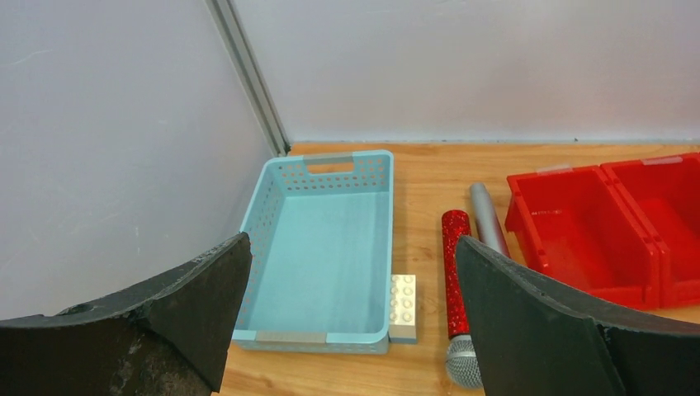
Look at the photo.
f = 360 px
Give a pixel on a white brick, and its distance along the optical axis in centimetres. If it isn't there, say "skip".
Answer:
(403, 307), 40.7 centimeters
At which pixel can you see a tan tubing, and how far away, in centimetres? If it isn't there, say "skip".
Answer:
skip
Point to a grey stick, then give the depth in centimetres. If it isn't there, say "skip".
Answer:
(487, 219), 50.0 centimeters
